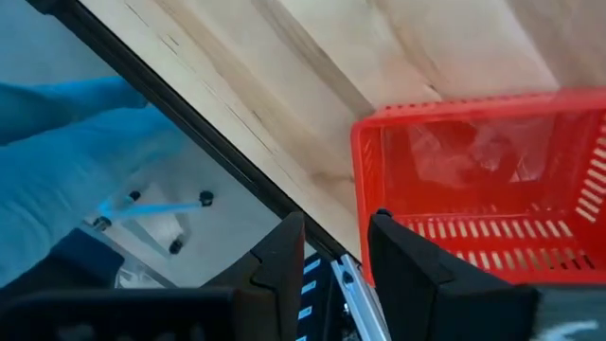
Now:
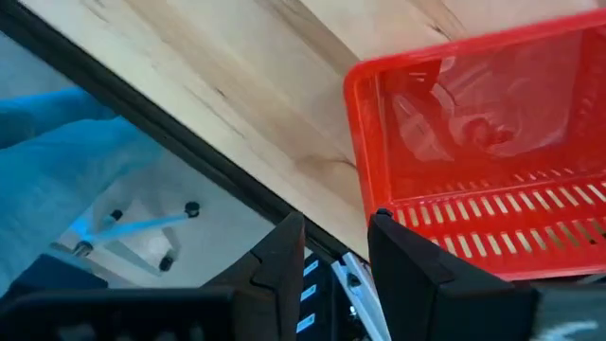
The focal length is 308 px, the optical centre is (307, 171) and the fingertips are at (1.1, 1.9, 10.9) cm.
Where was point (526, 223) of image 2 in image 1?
[502, 246]
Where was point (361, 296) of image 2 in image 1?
[353, 292]
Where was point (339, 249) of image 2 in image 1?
[338, 250]
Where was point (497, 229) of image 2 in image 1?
[476, 248]
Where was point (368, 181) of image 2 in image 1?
[363, 200]
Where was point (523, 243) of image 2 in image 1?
[496, 262]
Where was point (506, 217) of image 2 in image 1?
[483, 239]
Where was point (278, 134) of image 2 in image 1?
[300, 153]
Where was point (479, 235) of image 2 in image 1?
[461, 251]
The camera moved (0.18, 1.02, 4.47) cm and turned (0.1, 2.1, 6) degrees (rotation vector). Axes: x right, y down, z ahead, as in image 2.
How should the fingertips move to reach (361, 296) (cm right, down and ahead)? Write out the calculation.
In image 1: (353, 292)
Lens distortion: small
Corrected for the turn = (353, 292) rotated by (-0.1, -2.1, -6) degrees = (354, 287)
Parallax in y = 287 - 296 = -9 px, too small to triangulate
Depth ≈ 22.7 cm
Right of the camera = (x - centre x) * depth / focal length = (361 - 307) * 22.7 / 308 = 4.0 cm
Down from the camera = (y - centre y) * depth / focal length = (296 - 171) * 22.7 / 308 = 9.2 cm
Offset = (right, down, depth) - fingertips = (4.0, 9.2, 22.7) - (1.1, 1.9, 10.9) = (2.9, 7.3, 11.8) cm
If I closed now, would that point be between the fingertips? no
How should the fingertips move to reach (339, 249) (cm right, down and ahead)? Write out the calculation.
In image 1: (338, 250)
Lens distortion: small
Corrected for the turn = (338, 250) rotated by (-0.1, -2.1, -6) degrees = (335, 247)
Parallax in x = 335 - 339 = -4 px, too small to triangulate
Depth ≈ 22.6 cm
Right of the camera = (x - centre x) * depth / focal length = (339 - 307) * 22.6 / 308 = 2.3 cm
Down from the camera = (y - centre y) * depth / focal length = (249 - 171) * 22.6 / 308 = 5.7 cm
Offset = (right, down, depth) - fingertips = (2.3, 5.7, 22.6) - (1.1, 1.9, 10.9) = (1.2, 3.8, 11.7) cm
If I closed now, would that point be between the fingertips? no
